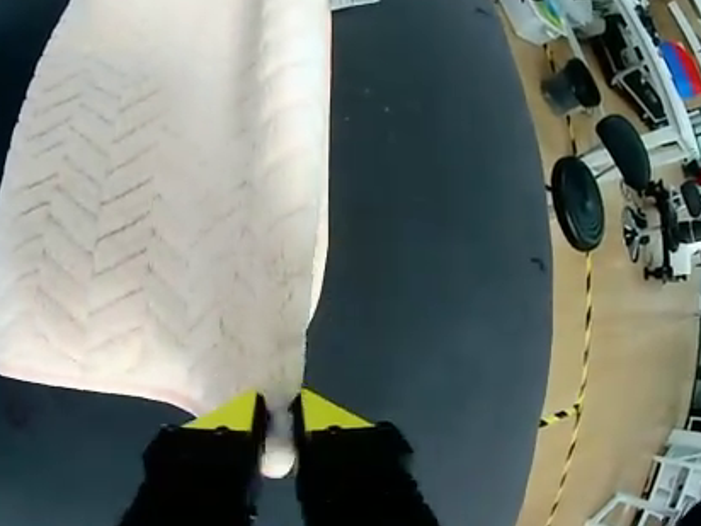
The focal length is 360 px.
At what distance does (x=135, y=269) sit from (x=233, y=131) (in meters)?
0.086

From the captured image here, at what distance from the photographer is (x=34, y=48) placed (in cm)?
15.1

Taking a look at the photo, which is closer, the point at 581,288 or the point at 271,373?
the point at 271,373

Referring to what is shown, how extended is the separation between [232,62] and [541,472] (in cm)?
178.9

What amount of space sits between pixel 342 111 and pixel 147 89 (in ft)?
0.419

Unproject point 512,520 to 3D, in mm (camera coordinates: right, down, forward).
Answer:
(177, 247, 262)

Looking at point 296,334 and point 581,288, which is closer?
point 296,334

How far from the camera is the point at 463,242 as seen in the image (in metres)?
0.254

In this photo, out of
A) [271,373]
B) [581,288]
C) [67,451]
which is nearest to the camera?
[271,373]

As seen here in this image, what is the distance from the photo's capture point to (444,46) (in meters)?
0.277

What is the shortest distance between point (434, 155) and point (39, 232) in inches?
10.28

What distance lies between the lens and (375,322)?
0.730ft

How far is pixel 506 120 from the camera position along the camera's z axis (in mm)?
291

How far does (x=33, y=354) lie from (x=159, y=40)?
0.198m

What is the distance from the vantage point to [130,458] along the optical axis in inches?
6.24

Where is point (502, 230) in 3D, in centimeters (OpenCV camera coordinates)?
(12.4, -2.6, 27.1)

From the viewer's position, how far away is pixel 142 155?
0.529 ft

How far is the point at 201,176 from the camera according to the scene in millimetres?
167

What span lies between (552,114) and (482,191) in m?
1.606

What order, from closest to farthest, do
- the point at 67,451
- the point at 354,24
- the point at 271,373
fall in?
the point at 271,373
the point at 67,451
the point at 354,24

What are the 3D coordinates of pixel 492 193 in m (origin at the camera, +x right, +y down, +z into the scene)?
(0.117, -0.055, 0.271)

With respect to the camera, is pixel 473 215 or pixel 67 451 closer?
pixel 67 451

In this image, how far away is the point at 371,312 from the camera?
0.222 m
